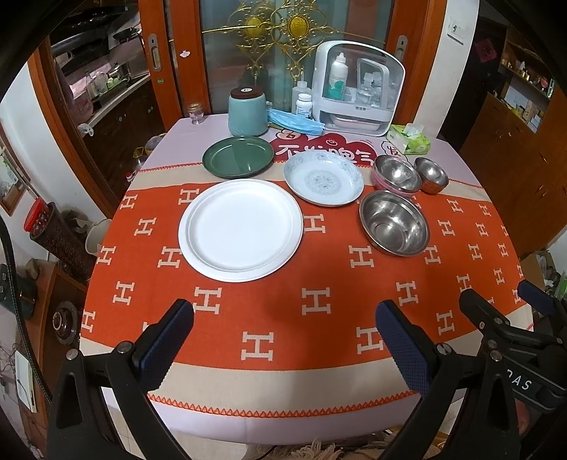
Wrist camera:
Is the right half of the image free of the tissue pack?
No.
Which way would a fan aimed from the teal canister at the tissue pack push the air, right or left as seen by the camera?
Right.
